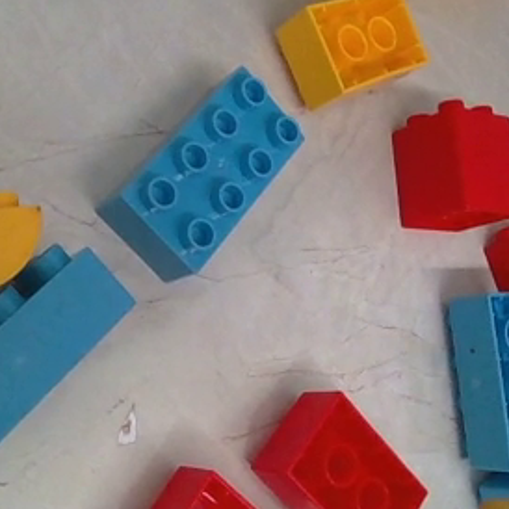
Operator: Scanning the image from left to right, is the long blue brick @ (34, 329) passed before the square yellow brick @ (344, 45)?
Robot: yes
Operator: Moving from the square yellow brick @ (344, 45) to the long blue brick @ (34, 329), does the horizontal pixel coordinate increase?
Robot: no
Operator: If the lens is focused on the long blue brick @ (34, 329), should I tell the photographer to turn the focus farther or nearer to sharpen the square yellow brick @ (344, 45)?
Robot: farther
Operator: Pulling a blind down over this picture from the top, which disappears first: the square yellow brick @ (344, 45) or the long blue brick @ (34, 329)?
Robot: the square yellow brick
